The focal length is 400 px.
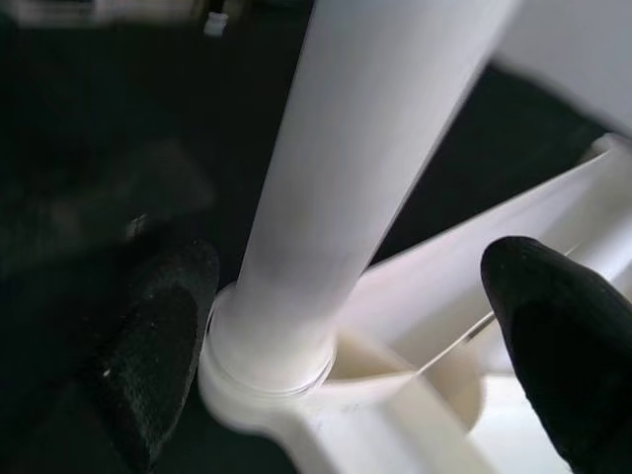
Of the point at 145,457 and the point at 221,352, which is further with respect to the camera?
the point at 221,352

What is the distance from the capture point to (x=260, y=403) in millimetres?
152

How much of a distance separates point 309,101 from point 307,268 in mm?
46

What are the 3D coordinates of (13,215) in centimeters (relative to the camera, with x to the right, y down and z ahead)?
(-14.9, -0.9, 19.6)

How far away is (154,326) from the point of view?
67 millimetres

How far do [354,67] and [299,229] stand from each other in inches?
1.72

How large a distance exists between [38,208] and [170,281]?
0.171m

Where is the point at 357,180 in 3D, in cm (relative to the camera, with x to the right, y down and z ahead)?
(1.0, -1.3, 9.6)

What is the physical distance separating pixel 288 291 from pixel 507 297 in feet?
0.199

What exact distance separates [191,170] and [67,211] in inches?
2.95

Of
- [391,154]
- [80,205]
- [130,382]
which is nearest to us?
[130,382]

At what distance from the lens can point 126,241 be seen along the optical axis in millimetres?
205

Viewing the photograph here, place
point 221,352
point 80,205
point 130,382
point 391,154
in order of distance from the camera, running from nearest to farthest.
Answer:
point 130,382
point 391,154
point 221,352
point 80,205

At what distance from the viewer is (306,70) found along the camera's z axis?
0.088 m

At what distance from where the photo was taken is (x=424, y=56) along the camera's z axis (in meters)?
0.077

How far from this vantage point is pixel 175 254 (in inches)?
3.43

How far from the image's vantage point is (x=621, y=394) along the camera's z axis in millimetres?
61

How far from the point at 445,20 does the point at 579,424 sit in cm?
7.5

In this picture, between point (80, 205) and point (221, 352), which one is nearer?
point (221, 352)

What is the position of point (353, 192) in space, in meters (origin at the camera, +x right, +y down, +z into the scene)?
(0.009, -0.010, 0.098)

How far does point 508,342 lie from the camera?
8.7 centimetres

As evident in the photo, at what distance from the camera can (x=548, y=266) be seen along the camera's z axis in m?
0.079

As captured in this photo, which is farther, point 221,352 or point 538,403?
point 221,352
